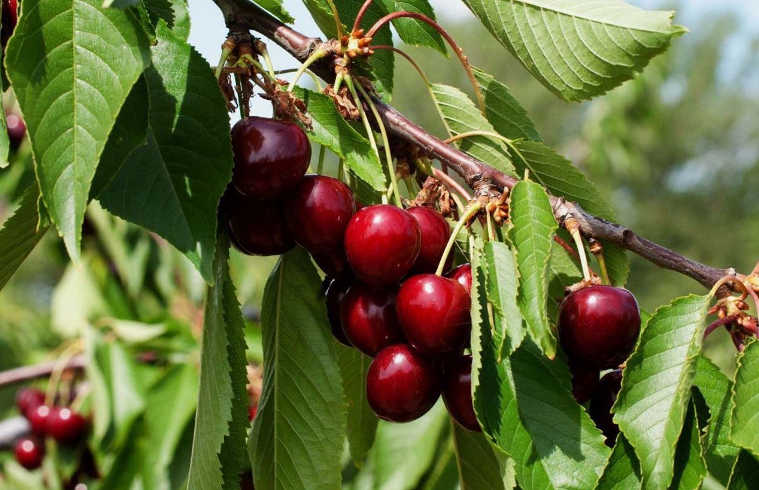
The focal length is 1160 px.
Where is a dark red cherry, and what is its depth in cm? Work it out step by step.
Location: (599, 325)
Opposite edges: (573, 361), (625, 289)
Size in pixels = √((625 - 573)² + (361 - 289)²) = 89 px
Actual size ≈ 2.6 cm
Depth = focal length × actual size / size in pixels = 1160 × 2.6 / 89 = 33.9 cm
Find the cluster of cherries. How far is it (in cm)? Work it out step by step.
Location: (360, 269)
Opposite edges: (238, 124), (479, 428)
Size in pixels = √((479 - 238)² + (428 - 124)²) = 388 px
Actual size ≈ 11.7 cm
Depth = focal length × actual size / size in pixels = 1160 × 11.7 / 388 = 35.0 cm
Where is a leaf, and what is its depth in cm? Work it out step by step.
Location: (178, 154)
Opposite edges: (182, 42), (207, 281)
Size in pixels = √((207 - 182)² + (281 - 42)²) = 240 px
Actual size ≈ 6.7 cm
Depth = focal length × actual size / size in pixels = 1160 × 6.7 / 240 = 32.4 cm
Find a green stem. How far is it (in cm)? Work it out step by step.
Location: (455, 234)
Opposite edges: (435, 274), (475, 201)
Size in pixels = √((475 - 435)² + (274 - 201)²) = 83 px
Actual size ≈ 2.6 cm
Depth = focal length × actual size / size in pixels = 1160 × 2.6 / 83 = 36.3 cm
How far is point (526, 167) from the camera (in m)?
0.415
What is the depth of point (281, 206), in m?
0.358
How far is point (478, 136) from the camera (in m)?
0.422
